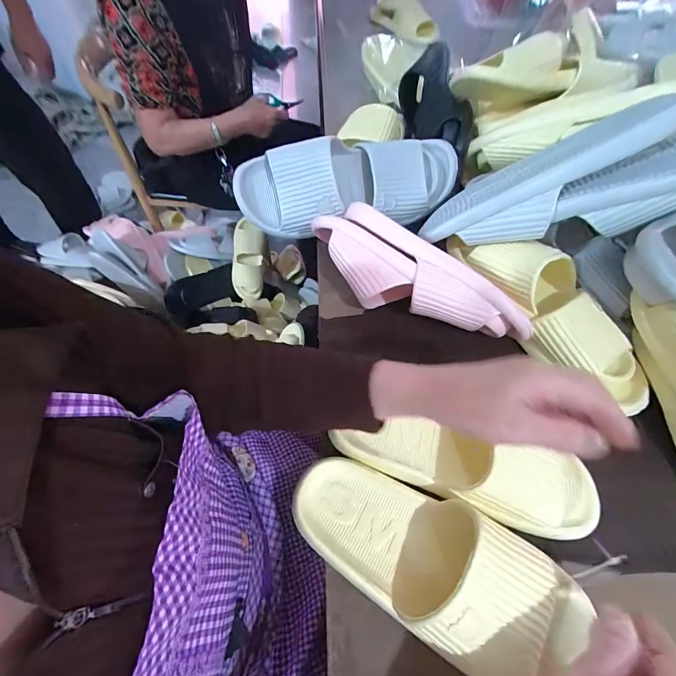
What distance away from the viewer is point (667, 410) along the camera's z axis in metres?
0.384

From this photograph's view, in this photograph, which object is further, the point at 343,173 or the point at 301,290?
the point at 301,290

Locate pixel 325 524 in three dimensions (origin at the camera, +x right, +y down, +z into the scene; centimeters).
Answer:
(-1.2, 17.1, 31.5)

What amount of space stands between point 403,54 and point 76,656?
3.501 ft

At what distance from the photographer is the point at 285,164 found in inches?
18.04

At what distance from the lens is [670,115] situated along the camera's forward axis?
0.323 metres

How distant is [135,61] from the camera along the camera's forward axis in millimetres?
708

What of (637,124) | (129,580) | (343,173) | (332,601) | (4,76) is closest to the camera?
(129,580)

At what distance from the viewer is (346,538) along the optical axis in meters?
0.310

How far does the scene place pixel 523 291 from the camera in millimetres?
393

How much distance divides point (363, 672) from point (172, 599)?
0.607ft

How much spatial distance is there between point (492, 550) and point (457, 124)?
1.790 ft

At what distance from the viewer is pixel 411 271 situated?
387 mm

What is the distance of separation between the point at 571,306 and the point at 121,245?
1.225 meters

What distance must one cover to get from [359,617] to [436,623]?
0.232ft

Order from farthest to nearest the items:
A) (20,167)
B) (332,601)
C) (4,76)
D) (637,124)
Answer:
(20,167) > (4,76) > (637,124) > (332,601)

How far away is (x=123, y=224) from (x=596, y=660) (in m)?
1.415

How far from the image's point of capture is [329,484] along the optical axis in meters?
0.327

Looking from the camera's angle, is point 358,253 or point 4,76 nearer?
point 358,253

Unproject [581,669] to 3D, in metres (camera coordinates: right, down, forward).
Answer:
(0.155, 0.211, 0.218)

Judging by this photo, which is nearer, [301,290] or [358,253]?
[358,253]

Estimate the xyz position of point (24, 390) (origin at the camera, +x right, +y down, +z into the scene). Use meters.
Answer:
(-0.144, 0.024, 0.157)

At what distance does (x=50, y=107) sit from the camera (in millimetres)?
1885
